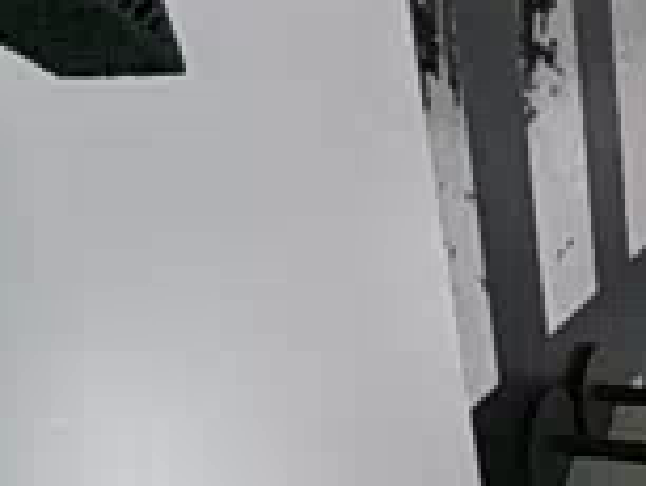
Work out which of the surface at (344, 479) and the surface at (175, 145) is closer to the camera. the surface at (175, 145)
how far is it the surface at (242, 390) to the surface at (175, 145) about 0.128 meters
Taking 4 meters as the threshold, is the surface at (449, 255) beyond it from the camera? no
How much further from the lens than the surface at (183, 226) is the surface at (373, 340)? about 0.120 meters
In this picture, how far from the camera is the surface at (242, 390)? about 0.485 meters
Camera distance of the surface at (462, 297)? about 2.198 meters
